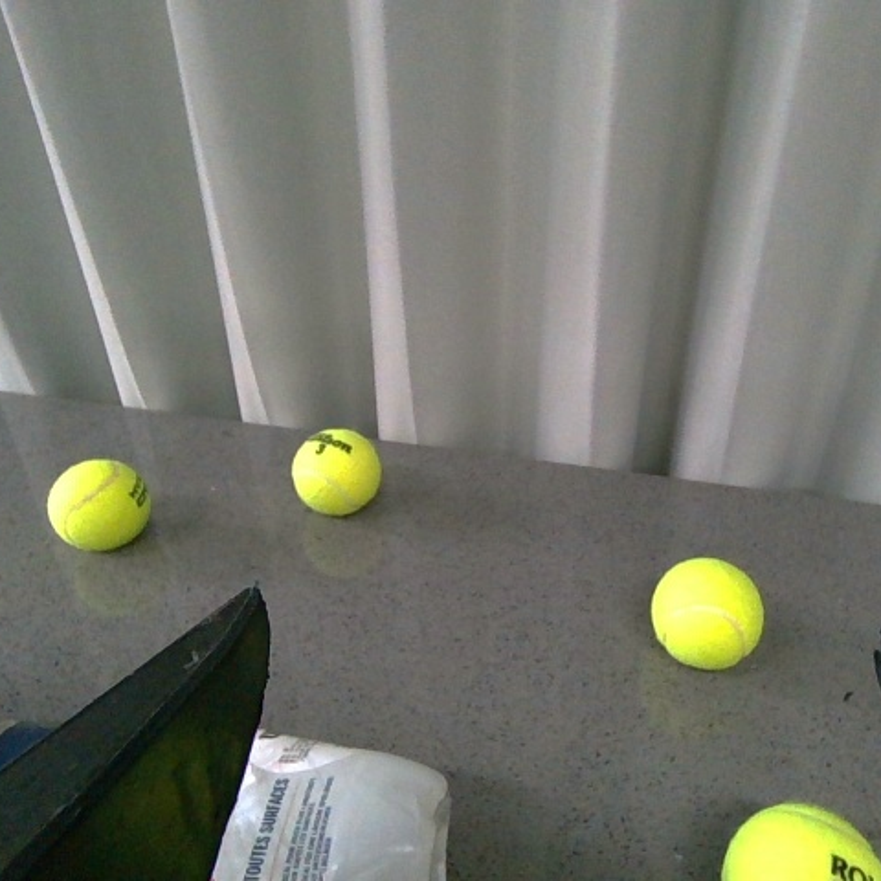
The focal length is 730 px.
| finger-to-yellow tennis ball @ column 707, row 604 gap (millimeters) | 355 |
